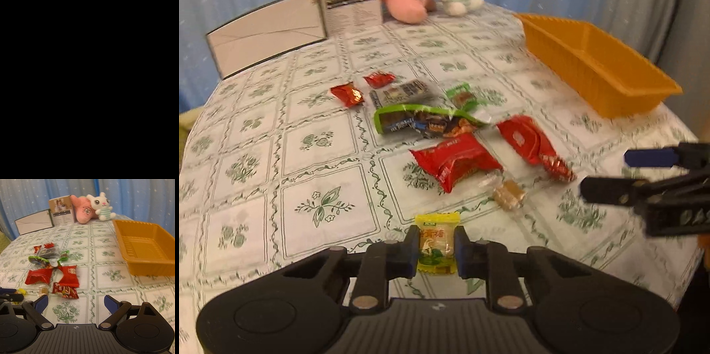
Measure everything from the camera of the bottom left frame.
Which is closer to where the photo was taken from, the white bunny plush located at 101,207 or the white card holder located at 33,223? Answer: white bunny plush
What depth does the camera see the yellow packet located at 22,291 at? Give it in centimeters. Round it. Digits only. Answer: 22
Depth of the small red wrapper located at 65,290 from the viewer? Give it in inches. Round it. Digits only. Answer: 7
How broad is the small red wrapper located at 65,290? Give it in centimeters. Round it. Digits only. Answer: 2
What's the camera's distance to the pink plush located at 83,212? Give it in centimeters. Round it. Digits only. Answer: 51
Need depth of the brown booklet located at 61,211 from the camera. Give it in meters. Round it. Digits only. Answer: 0.53
